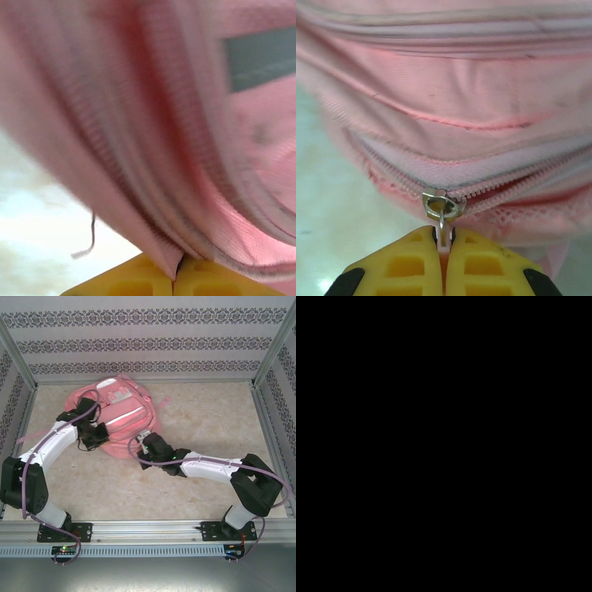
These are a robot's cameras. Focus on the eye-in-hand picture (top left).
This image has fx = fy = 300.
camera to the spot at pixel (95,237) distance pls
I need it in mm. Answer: Approx. 206 millimetres.
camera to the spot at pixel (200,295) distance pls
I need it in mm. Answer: Approx. 71 millimetres.
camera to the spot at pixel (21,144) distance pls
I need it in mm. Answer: Approx. 171 millimetres.
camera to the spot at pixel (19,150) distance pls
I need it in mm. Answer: Approx. 177 millimetres.
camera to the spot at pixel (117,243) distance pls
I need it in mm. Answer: Approx. 213 millimetres.
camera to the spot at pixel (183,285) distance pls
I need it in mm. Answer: Approx. 69 millimetres.
